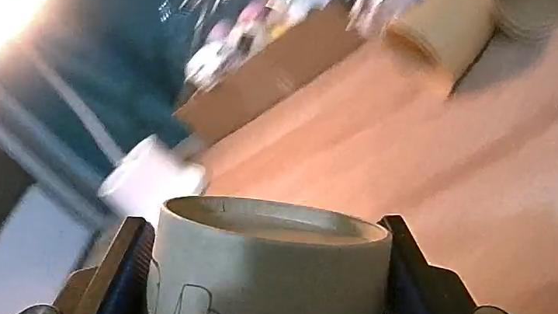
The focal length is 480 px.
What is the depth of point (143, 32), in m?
0.66
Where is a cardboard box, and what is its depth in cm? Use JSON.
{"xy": [314, 44], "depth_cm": 52.9}
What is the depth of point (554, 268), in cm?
17.7
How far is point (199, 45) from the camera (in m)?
0.60
